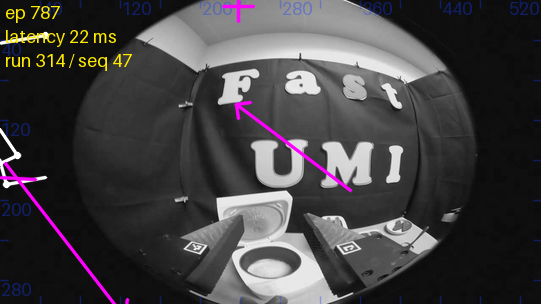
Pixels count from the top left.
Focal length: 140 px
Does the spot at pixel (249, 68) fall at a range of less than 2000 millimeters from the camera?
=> yes
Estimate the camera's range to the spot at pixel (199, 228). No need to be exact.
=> The spot at pixel (199, 228) sits about 766 millimeters away.
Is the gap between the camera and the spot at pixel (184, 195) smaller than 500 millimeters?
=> no
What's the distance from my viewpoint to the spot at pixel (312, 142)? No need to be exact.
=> Approximately 745 millimeters.
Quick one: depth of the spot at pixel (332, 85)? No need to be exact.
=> The camera is 723 millimeters from the spot at pixel (332, 85).
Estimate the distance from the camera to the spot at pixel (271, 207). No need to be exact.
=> 402 millimeters, roughly.
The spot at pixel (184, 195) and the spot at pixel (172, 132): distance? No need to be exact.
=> Just about 508 millimeters.
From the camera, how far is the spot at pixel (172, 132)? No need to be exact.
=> It's roughly 723 millimeters from the lens.
